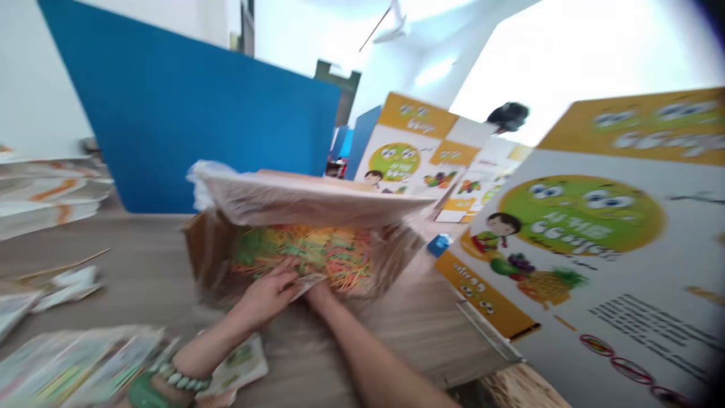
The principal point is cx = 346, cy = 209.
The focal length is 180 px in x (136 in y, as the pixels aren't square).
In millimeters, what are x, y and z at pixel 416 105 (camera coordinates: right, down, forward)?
(204, -400, 515)

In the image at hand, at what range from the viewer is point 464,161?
0.708 meters

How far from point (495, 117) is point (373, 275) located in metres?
1.411

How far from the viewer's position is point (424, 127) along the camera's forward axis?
56.8 centimetres

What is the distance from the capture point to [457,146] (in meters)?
0.644

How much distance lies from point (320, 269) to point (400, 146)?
0.553 m

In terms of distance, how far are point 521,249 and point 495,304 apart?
0.630ft

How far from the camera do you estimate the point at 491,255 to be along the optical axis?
1.417 ft

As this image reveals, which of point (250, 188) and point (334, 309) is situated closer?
point (250, 188)

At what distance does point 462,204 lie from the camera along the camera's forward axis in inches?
39.04

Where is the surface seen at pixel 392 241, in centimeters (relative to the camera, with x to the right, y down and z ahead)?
(10.2, 9.4, 38.9)

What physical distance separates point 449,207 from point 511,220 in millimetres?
619

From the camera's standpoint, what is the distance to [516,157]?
0.859m

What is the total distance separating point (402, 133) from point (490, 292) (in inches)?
24.83

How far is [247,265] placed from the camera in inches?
17.26

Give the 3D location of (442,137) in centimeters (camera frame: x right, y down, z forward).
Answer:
(32.8, -32.6, 60.6)

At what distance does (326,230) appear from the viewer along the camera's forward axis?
20.77 inches

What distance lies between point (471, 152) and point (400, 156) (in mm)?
312

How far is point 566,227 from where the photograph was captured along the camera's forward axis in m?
0.322
